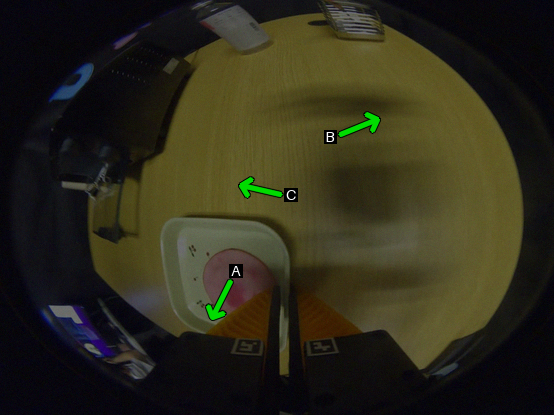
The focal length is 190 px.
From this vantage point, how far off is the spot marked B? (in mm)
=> approximately 115 millimeters
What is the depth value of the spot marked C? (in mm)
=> approximately 164 millimeters
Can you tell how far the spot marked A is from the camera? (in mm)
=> approximately 165 millimeters
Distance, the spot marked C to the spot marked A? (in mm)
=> approximately 165 millimeters
